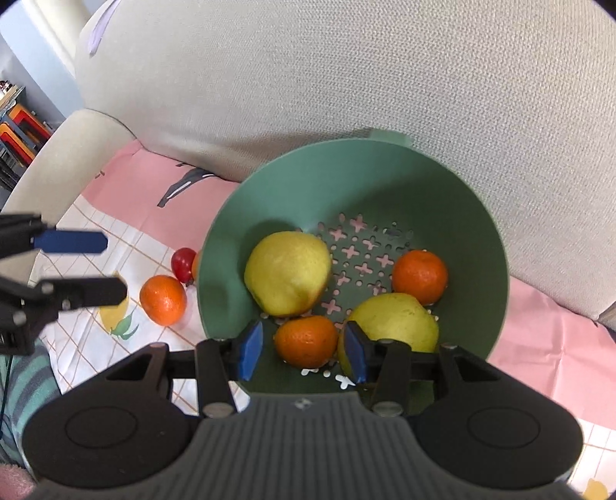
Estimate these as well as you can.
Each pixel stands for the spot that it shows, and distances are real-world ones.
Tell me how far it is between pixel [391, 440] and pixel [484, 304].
The distance is about 14.4cm.
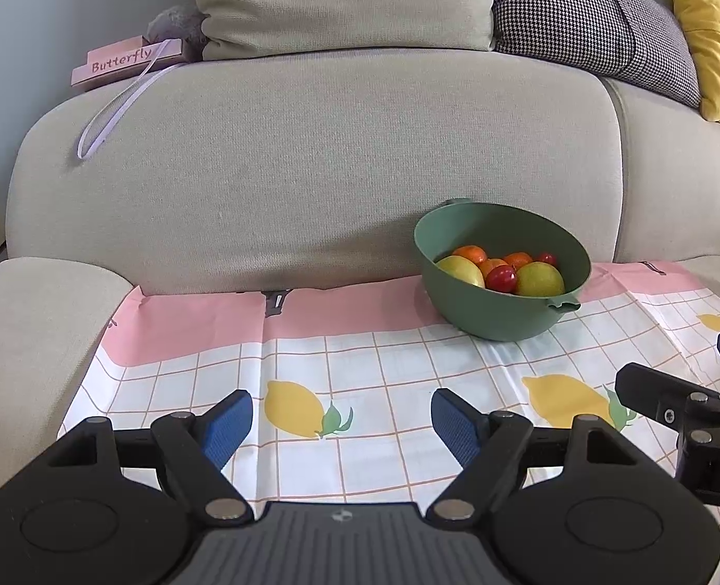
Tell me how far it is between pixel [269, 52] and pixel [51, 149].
The distance is about 33.1cm.
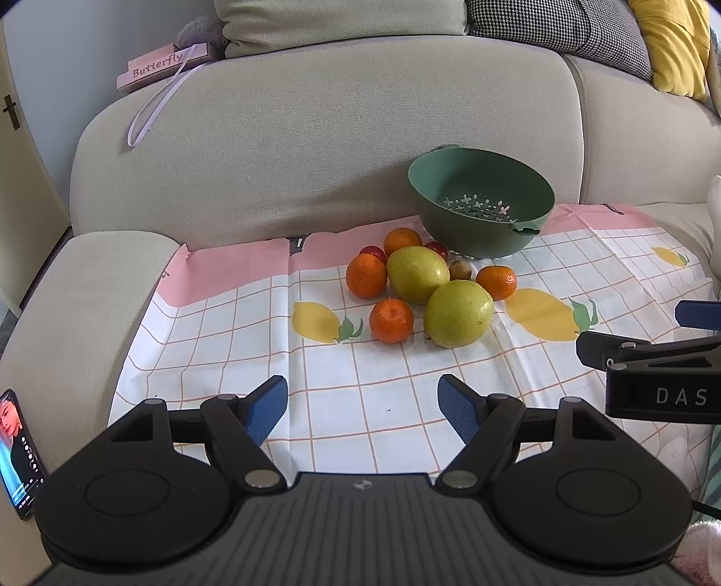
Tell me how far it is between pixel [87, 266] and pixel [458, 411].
The distance is about 53.4cm.
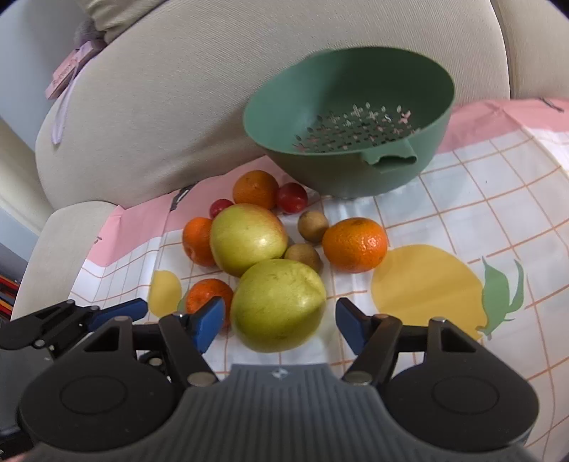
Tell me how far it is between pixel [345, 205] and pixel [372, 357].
The distance is about 17.9cm.
